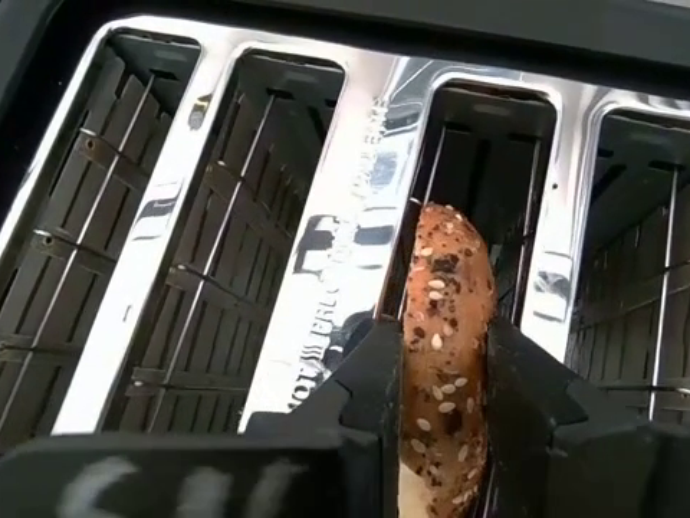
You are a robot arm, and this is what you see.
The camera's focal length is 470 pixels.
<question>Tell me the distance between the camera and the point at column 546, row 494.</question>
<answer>6.3 cm</answer>
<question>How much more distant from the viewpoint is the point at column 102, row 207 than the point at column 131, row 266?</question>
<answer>3.1 cm</answer>
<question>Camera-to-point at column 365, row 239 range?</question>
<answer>12.0 cm</answer>
